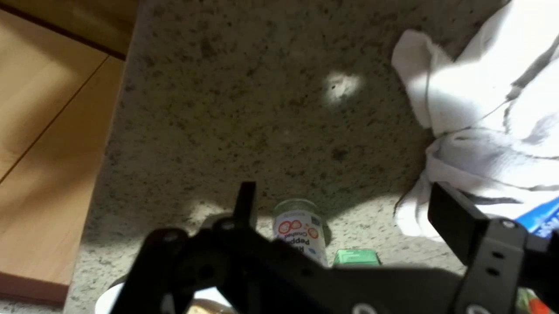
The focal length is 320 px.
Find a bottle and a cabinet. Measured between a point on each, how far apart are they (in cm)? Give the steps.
Bottle: pixel (301, 231), depth ≈ 26.7 cm
Cabinet: pixel (52, 144), depth ≈ 67.5 cm
Difference in the image plane ≈ 50.7 cm
Depth difference = 67.5 - 26.7 = 40.8 cm
Total distance = √(difference in the image plane² + depth difference²) = √(50.7² + 40.8²) = 65.1 cm
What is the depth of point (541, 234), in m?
0.252
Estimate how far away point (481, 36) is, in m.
0.202
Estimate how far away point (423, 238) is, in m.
0.360
